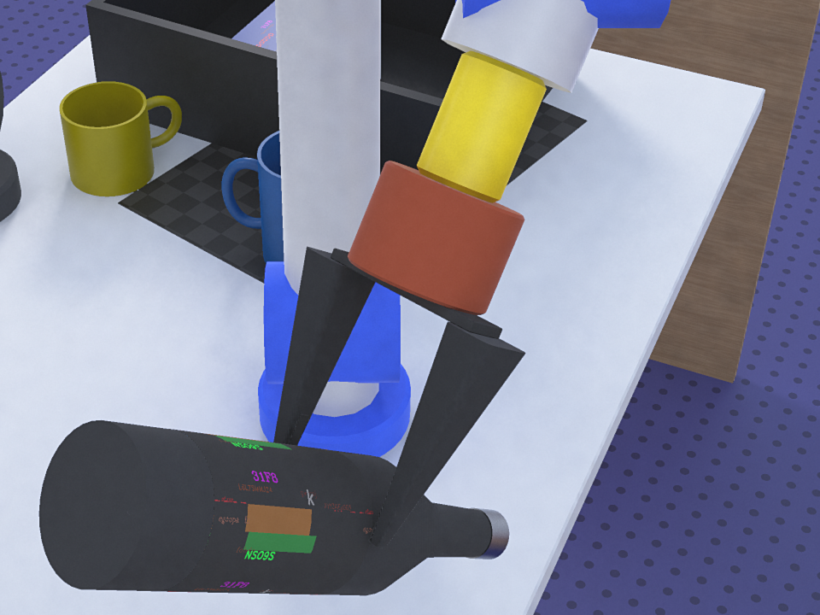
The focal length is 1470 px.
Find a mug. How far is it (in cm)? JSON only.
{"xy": [113, 147], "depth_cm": 136.3}
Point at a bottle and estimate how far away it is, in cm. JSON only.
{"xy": [236, 516], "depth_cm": 67.6}
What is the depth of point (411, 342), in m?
1.252
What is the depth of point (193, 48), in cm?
140.3
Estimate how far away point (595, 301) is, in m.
1.298
